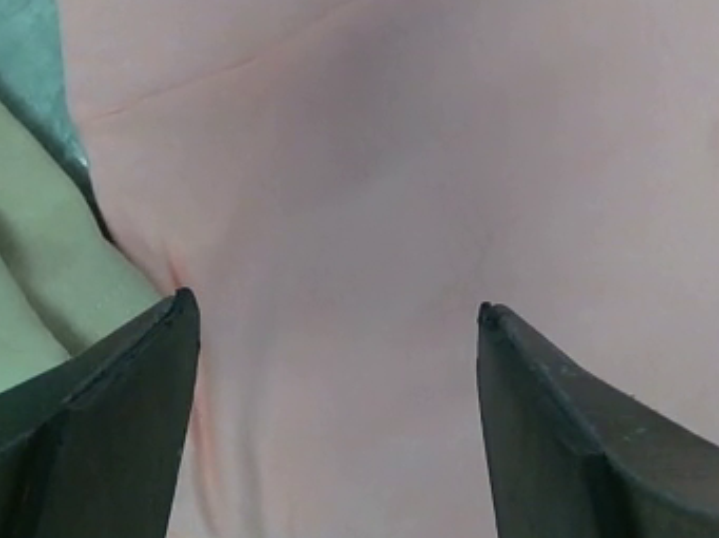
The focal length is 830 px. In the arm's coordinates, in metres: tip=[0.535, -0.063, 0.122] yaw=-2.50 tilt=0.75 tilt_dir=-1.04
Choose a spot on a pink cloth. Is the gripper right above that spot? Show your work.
Pink cloth: pixel (620, 24)
Spot straight below the gripper: (316, 231)
Error right in the picture: about 0.092 m
Error up in the picture: about 0.063 m
Picture right, in the arm's axes = (cos(yaw), sin(yaw)) = (cos(-2.50), sin(-2.50)) = (-0.801, -0.598)
Picture up, in the arm's axes = (-sin(yaw), cos(yaw)) = (0.598, -0.801)
Move = error right * picture right + error up * picture up = 0.092 * (-0.801, -0.598) + 0.063 * (0.598, -0.801) = (-0.036, -0.105) m
Target = tip + move = (0.535, -0.063) + (-0.036, -0.105) = (0.499, -0.168) m
Distance to move = sqrt((-0.036)^2 + (-0.105)^2) = 0.111 m
Lined up (within 0.02 m)? 0.111 >= 0.02, so no
